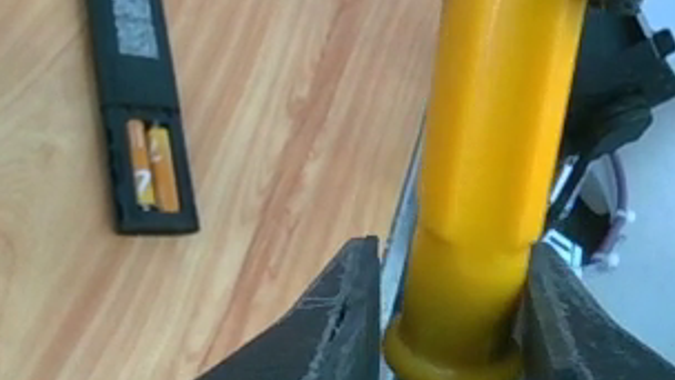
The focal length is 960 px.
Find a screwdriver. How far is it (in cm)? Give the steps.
Position in the image: (509, 45)
Edge pixels: (419, 220), (535, 240)
Size in pixels = sqrt((535 - 419)**2 + (240 - 220)**2) = 118 px
True size ~ 1.5 cm
Depth = focal length * true size / size in pixels = 960 * 1.5 / 118 = 12.2 cm
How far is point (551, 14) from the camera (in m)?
0.115
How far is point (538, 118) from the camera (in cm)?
11.9
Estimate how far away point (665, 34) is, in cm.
48.0
